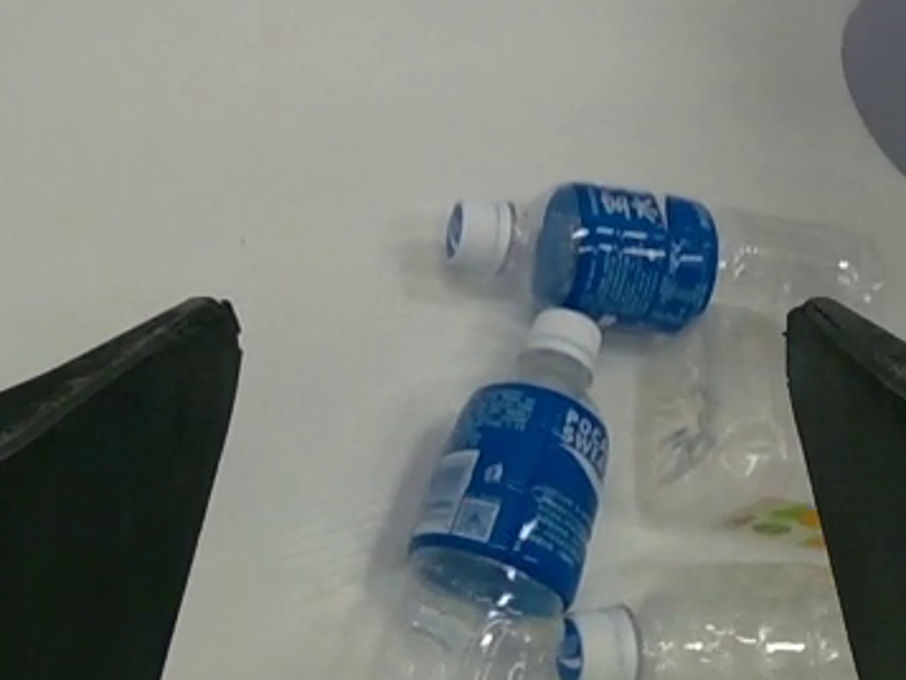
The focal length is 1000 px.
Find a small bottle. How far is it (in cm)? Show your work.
Position in the image: (635, 260)
Opposite edges: (653, 327), (671, 197)
Span in the image = sqrt((671 - 653)^2 + (327 - 197)^2) = 131 px
True span: about 5.8 cm
Distance from the camera = focal length * true span / span in the image = 1000 * 5.8 / 131 = 44.3 cm
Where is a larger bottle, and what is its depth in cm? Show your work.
Position in the image: (460, 655)
Opposite edges: (412, 541), (575, 592)
Span in the image = sqrt((575 - 412)^2 + (592 - 541)^2) = 171 px
True span: about 6.0 cm
Distance from the camera = focal length * true span / span in the image = 1000 * 6.0 / 171 = 35.1 cm
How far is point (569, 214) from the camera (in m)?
0.43
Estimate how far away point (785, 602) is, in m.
0.43
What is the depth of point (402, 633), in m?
0.37
